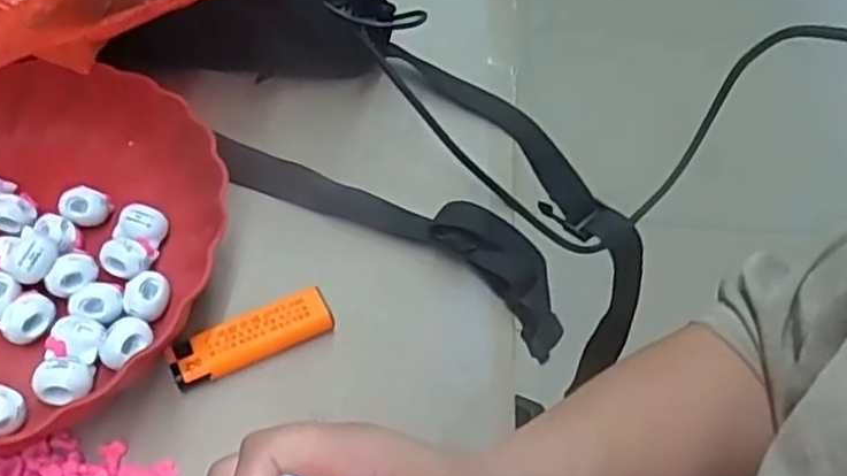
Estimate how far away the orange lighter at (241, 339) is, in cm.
37.2
